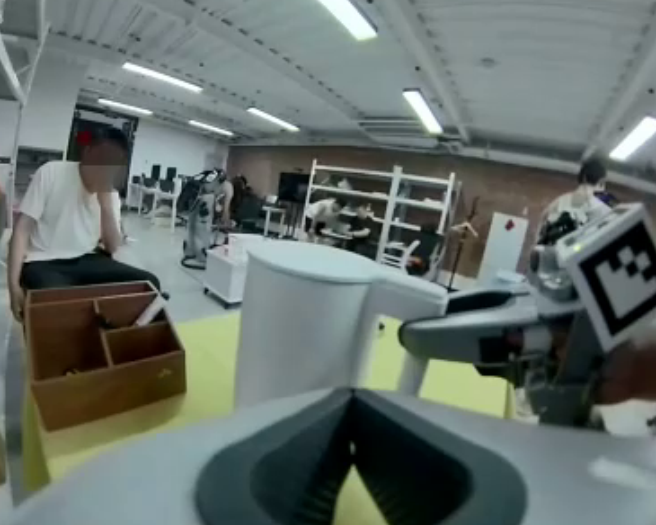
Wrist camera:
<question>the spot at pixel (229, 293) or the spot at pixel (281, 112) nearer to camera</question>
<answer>The spot at pixel (229, 293).</answer>
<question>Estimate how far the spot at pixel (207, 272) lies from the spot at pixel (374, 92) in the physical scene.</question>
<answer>3.39 m.</answer>
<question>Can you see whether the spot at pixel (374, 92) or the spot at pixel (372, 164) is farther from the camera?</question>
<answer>The spot at pixel (372, 164).</answer>
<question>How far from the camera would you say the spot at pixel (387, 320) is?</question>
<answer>0.76 m.</answer>
